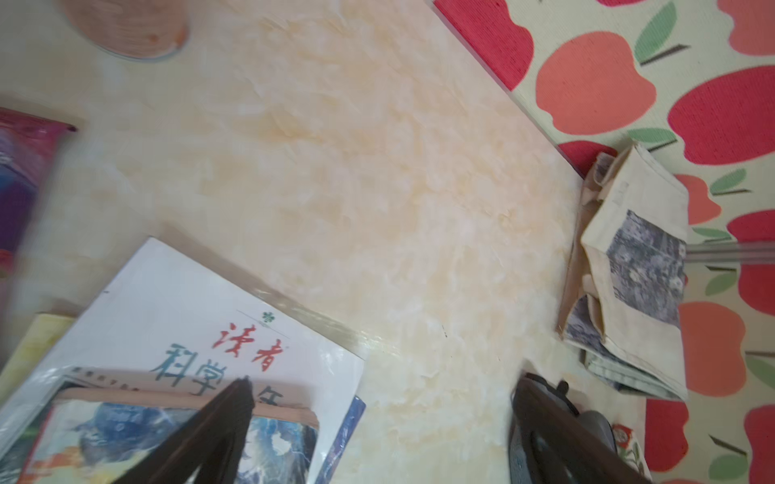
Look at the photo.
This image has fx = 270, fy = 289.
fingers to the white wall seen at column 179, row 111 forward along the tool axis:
Not in this picture.
